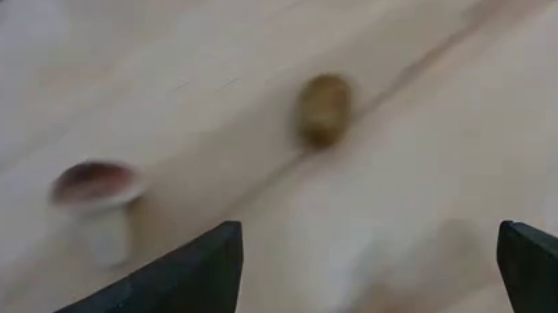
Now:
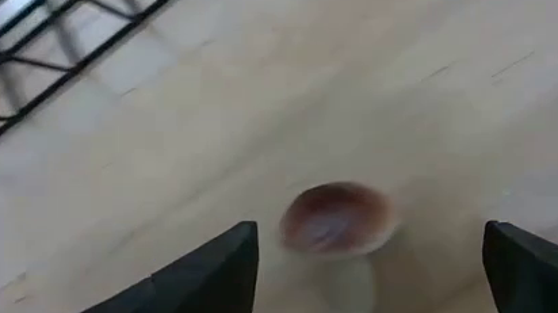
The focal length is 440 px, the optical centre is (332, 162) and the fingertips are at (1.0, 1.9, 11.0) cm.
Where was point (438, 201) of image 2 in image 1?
[177, 170]
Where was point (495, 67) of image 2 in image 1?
[216, 84]
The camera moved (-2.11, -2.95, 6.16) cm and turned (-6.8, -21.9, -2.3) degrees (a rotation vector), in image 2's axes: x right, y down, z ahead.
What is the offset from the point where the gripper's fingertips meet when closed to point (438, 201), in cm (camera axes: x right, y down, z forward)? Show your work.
Same point in image 1: (177, 170)
Lens distortion: small
Corrected for the turn = (177, 170) rotated by (6.8, 21.9, 2.3) degrees = (352, 115)
Disparity in x = 352 − 438 = -86 px
Pixels from centre = 352 − 332 = 20 px
Depth = (focal length × move right − pixels from centre × move ahead) ÷ disparity = (440 × (-2.11) − 20 × 6.16) ÷ (-86) = (-928.4 − 123.2) ÷ (-86) = -1051.6 ÷ (-86) = 12.2 cm
Right of the camera = (x − centre x) × depth ÷ focal length = (438 − 332) × 12.2 ÷ 440 = 2.9 cm
Down from the camera = (y − centre y) × depth ÷ focal length = (201 − 162) × 12.2 ÷ 440 = 1.1 cm
Offset = (right, down, depth) − fingertips = (2.9, 1.1, 12.2) − (1.0, 1.9, 11.0) = (1.9, -0.8, 1.2) cm
If I closed now, would that point be between the fingertips? maybe
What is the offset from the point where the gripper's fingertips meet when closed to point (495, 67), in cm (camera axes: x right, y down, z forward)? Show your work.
Same point in image 1: (216, 84)
Lens distortion: small
Corrected for the turn = (216, 84) rotated by (6.8, 21.9, 2.3) degrees = (391, 30)
Disparity in x = 391 − 495 = -104 px
Pixels from centre = 391 − 332 = 59 px
Depth = (focal length × move right − pixels from centre × move ahead) ÷ disparity = (440 × (-2.11) − 59 × 6.16) ÷ (-104) = (-928.4 − 363.44) ÷ (-104) = -1291.84 ÷ (-104) = 12.4 cm
Right of the camera = (x − centre x) × depth ÷ focal length = (495 − 332) × 12.4 ÷ 440 = 4.6 cm
Down from the camera = (y − centre y) × depth ÷ focal length = (67 − 162) × 12.4 ÷ 440 = -2.7 cm
Offset = (right, down, depth) − fingertips = (4.6, -2.7, 12.4) − (1.0, 1.9, 11.0) = (3.6, -4.6, 1.4) cm
If I closed now, would that point be between the fingertips? no
